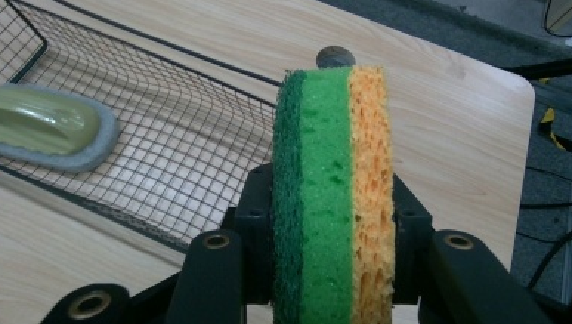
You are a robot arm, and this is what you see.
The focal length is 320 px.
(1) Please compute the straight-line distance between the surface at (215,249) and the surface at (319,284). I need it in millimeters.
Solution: 23 millimeters
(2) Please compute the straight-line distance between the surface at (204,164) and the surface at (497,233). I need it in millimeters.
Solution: 314 millimeters
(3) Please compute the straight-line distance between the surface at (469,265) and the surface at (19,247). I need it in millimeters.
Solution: 380 millimeters
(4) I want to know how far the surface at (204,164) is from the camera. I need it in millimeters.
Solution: 340 millimeters
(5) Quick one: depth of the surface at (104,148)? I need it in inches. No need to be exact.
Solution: 13 inches
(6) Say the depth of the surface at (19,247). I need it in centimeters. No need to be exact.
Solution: 30 centimeters
